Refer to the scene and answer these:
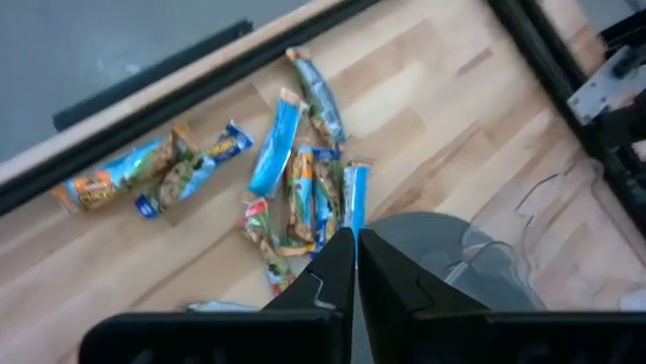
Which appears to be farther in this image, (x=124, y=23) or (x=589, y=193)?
(x=124, y=23)

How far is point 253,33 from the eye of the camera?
39.0 centimetres

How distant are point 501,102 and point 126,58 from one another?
47.14 inches

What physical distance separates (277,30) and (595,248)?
567 mm

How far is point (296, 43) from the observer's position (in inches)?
15.55

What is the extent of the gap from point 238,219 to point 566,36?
612 mm

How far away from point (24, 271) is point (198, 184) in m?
0.17

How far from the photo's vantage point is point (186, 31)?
1.20 metres

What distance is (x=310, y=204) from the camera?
369mm

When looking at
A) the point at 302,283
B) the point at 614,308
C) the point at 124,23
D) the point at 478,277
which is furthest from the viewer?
the point at 124,23

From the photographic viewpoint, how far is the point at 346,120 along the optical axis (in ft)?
1.35

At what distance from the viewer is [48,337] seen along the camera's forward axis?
29.6 centimetres

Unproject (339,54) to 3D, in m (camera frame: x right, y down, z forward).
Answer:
(0.018, -0.169, 0.421)

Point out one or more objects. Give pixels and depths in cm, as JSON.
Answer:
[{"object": "granola bar wrappers", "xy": [275, 153], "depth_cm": 35.7}]

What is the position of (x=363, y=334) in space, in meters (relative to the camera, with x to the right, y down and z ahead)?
(0.044, 0.173, 0.378)

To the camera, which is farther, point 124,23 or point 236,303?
point 124,23

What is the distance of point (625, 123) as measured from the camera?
1.556ft

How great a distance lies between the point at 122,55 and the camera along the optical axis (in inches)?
44.44
